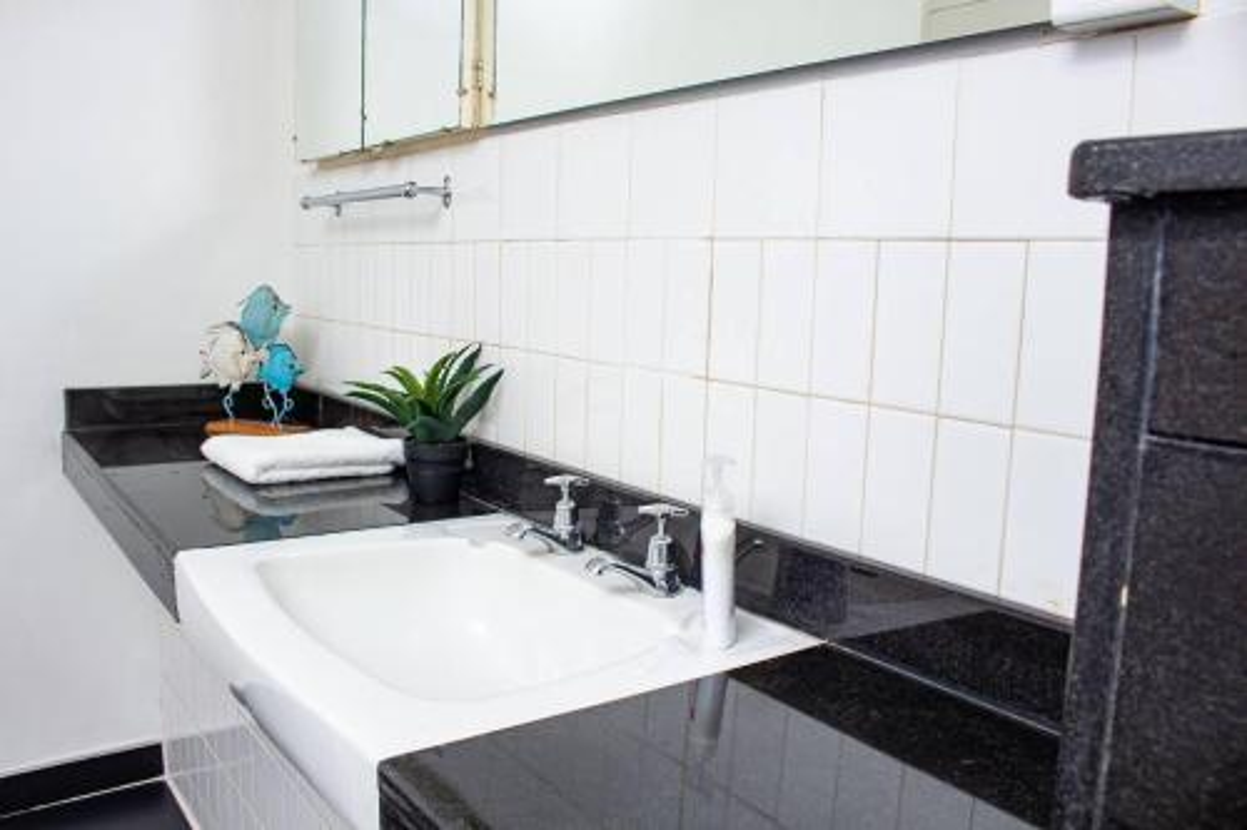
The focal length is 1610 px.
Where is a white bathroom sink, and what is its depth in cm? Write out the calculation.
Location: (430, 641)
Edges: (195, 646), (809, 636)
Span in pixels = sqrt((809 - 195)^2 + (646 - 636)^2) = 614 px
Actual span ≈ 65.4 cm
Depth = focal length * actual span / span in pixels = 1610 * 65.4 / 614 = 171.5 cm
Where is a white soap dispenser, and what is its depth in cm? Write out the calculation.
Location: (717, 559)
Edges: (717, 457), (719, 649)
Span in pixels = sqrt((719 - 717)^2 + (649 - 457)^2) = 192 px
Actual span ≈ 18.6 cm
Depth = focal length * actual span / span in pixels = 1610 * 18.6 / 192 = 156.0 cm
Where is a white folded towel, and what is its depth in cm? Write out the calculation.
Location: (305, 454)
Edges: (205, 457), (402, 454)
Span in pixels = sqrt((402 - 205)^2 + (457 - 454)^2) = 197 px
Actual span ≈ 27.1 cm
Depth = focal length * actual span / span in pixels = 1610 * 27.1 / 197 = 221.5 cm
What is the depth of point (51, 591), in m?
2.687
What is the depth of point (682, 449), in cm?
178.1
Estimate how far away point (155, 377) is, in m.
2.759
